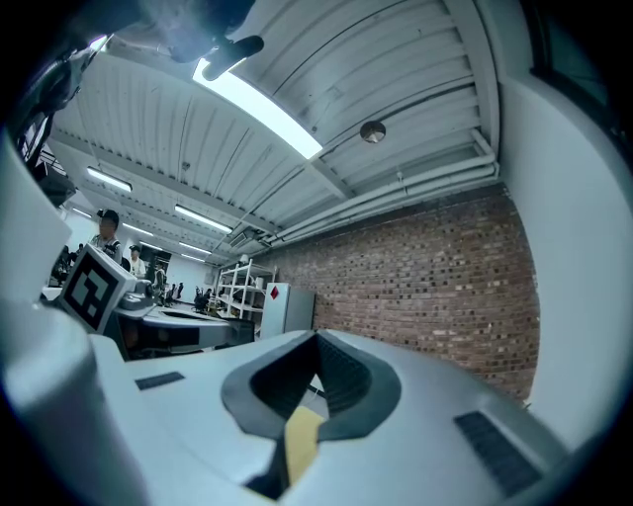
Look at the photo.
Query: How much distance separates the camera from the spot at pixel (379, 339)?
Result: 1.41 metres
Query: Please estimate how far the spot at pixel (201, 268) lies from the spot at pixel (379, 339).
Result: 5.56 metres
Query: How much farther away does the spot at pixel (208, 253) sit than the spot at pixel (351, 281)?
Result: 2.28 metres
Query: Does the spot at pixel (201, 268) appear closer to the camera than the spot at pixel (255, 158) in this picture?
Result: No
Query: In this photo, does the spot at pixel (271, 298) lie less than 3.7 metres from the point the shot was taken from?
Result: Yes
